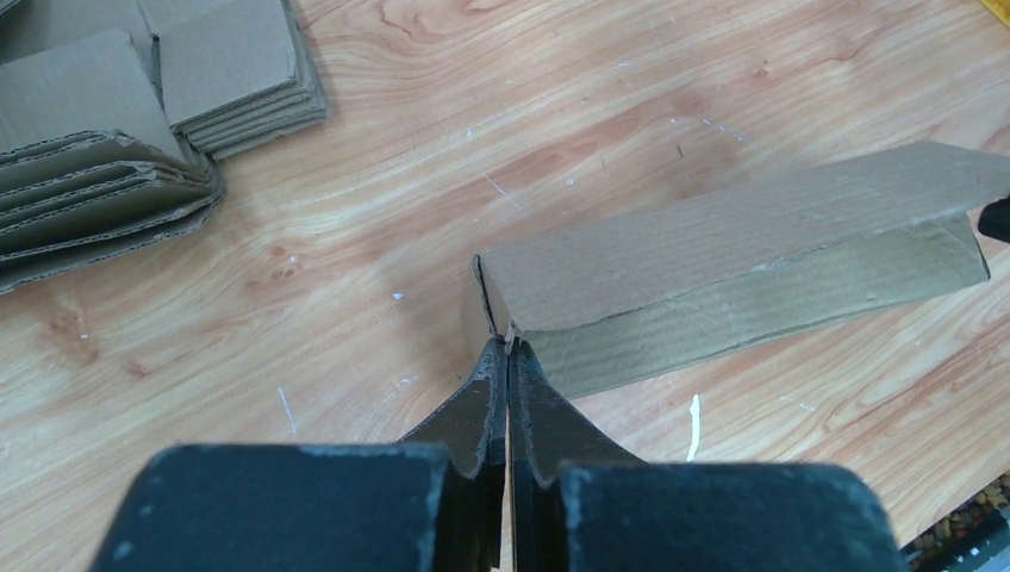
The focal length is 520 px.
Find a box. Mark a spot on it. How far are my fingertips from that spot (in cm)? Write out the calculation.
Where the fingertips would meet: at (509, 351), depth ≈ 14.9 cm
Box: at (647, 291), depth ≈ 13.4 cm
Forward = object depth − fingertip depth = 13.4 − 14.9 = -1.5 cm
Right of the fingertips ≈ 3.6 cm
Down from the fingertips ≈ -1.7 cm
Straight-line distance = √(forward² + right² + down²) = √((-1.5)² + 3.6² + (-1.7)²) = 4.3 cm
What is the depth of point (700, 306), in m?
0.157
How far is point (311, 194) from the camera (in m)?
0.244
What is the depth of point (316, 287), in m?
0.239
